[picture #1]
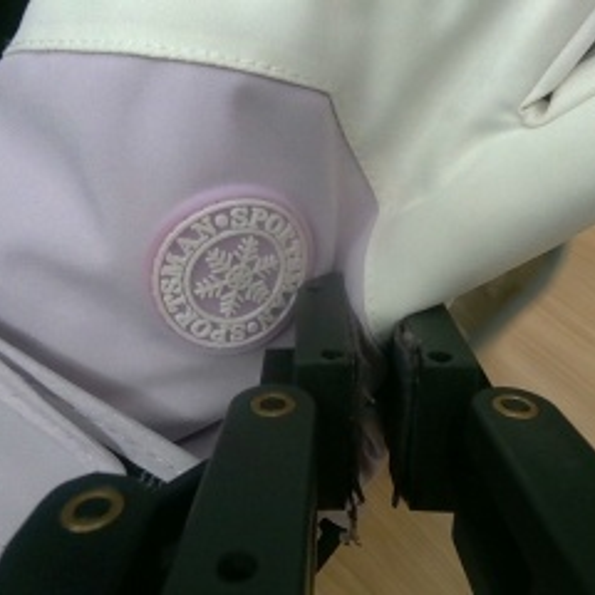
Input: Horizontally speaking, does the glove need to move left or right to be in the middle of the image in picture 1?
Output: right
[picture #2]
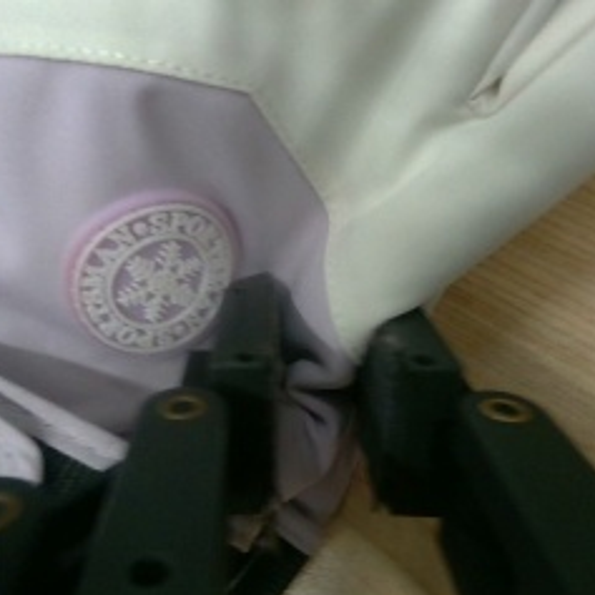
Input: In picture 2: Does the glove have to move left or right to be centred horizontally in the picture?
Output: right
